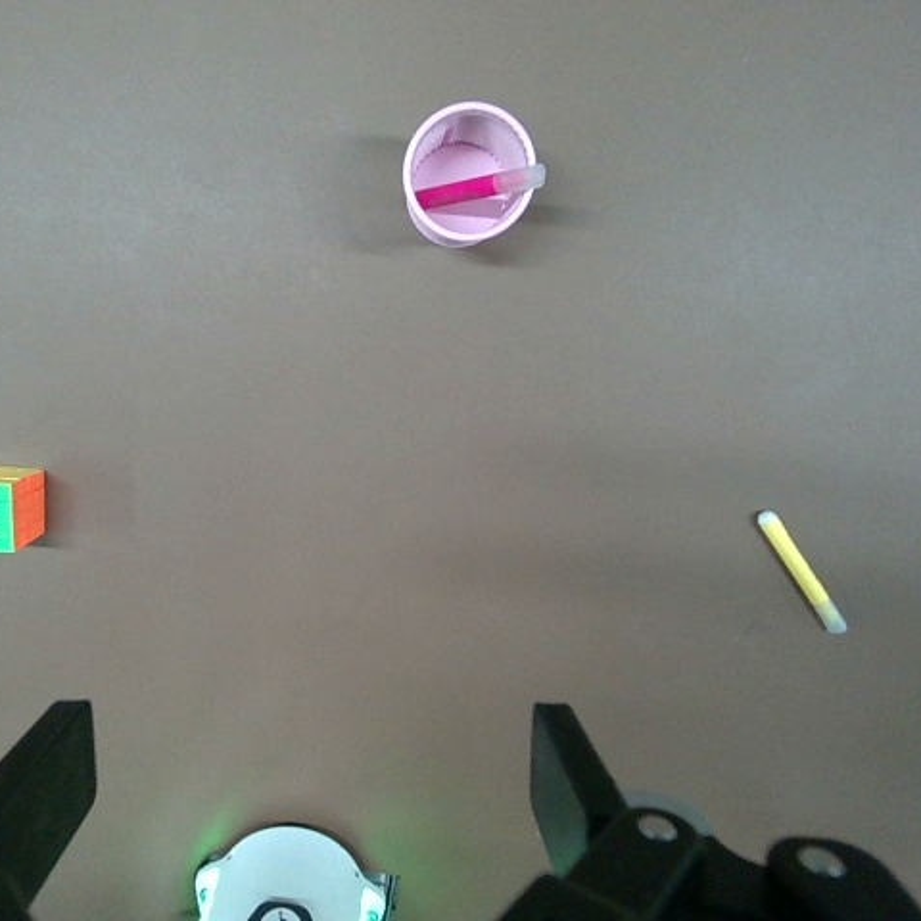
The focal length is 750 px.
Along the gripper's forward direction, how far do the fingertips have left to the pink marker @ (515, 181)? 35.6 cm
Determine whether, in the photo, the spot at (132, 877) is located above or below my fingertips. Below
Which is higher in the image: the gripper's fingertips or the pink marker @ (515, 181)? The pink marker @ (515, 181)
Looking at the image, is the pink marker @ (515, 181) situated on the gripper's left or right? Right
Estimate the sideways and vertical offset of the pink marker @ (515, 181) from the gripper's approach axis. 11.4 cm right / 22.5 cm up
